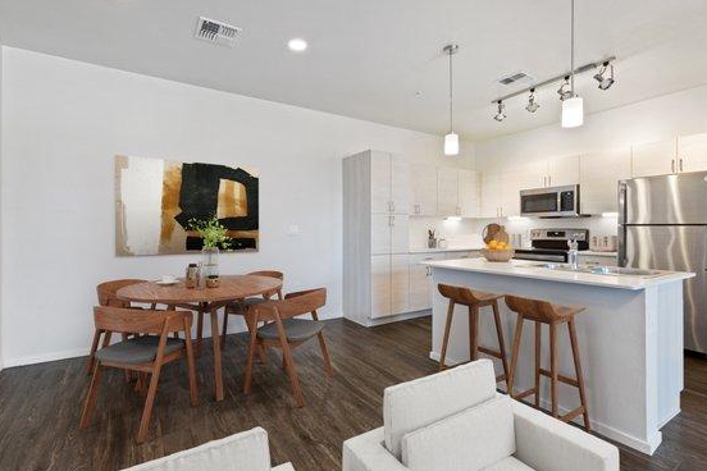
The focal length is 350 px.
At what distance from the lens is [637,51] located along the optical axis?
3.19m

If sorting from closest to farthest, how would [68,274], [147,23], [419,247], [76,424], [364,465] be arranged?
[364,465], [76,424], [147,23], [68,274], [419,247]

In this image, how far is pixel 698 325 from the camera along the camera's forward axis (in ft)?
11.5

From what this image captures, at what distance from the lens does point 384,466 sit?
109 centimetres

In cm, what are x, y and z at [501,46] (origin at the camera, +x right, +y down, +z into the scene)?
(130, -166, 311)

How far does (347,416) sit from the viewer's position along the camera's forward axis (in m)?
2.41

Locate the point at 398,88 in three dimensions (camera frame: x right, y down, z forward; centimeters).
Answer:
(51, -167, 400)

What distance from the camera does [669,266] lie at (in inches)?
145

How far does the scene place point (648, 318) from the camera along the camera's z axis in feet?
6.82

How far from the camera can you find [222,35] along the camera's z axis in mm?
2882

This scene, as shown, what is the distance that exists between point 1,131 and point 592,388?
5039mm

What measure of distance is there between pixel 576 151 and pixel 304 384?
190 inches

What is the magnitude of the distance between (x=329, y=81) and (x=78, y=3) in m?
2.15

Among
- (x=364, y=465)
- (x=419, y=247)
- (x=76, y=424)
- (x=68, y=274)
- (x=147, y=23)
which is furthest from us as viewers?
(x=419, y=247)

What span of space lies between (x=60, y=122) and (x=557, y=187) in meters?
5.80

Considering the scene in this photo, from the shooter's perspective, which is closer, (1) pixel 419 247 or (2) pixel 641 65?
(2) pixel 641 65

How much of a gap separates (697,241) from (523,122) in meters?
2.63

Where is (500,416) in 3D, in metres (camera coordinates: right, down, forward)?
(0.56, 0.69, 1.36)

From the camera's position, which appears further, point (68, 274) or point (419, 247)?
point (419, 247)

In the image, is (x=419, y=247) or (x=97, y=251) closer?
(x=97, y=251)

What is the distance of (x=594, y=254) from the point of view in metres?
4.43

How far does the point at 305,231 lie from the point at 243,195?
92 cm

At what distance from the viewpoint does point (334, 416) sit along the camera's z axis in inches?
94.6
